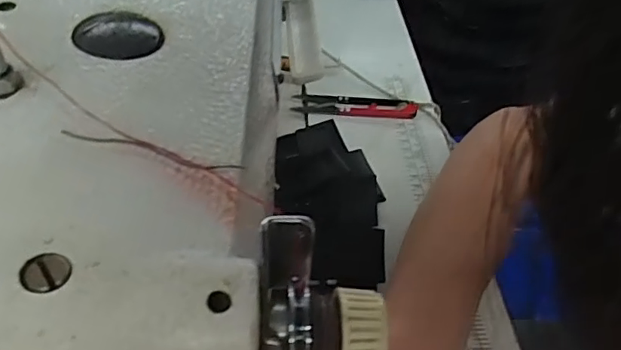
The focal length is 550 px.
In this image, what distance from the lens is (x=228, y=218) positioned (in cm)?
10.7

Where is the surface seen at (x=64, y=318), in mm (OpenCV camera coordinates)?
(-37, 21, 83)

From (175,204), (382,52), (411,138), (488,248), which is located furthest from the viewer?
(382,52)

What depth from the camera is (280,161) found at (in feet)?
1.286

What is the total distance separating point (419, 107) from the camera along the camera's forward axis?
47.7cm

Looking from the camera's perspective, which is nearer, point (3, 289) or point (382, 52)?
point (3, 289)

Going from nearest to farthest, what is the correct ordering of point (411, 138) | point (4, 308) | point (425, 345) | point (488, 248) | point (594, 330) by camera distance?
point (4, 308) < point (425, 345) < point (488, 248) < point (411, 138) < point (594, 330)

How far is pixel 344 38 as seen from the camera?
2.160 feet

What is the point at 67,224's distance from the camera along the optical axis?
94 millimetres

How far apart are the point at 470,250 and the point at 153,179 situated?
0.252 metres

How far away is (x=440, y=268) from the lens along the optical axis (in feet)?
1.034

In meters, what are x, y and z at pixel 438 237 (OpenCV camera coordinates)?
(0.077, 0.038, 0.335)

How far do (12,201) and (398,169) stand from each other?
1.162 ft

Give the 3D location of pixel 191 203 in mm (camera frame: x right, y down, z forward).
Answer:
(-23, 5, 105)

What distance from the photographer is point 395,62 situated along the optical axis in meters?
0.743

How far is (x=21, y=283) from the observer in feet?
0.280

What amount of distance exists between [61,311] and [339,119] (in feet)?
1.275

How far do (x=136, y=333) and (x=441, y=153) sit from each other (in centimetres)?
39.0

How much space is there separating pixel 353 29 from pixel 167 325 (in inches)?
24.14

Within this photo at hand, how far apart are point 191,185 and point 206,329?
0.031 meters

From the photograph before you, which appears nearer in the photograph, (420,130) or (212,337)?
(212,337)

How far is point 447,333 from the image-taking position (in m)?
0.282

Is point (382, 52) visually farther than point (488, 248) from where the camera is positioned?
Yes
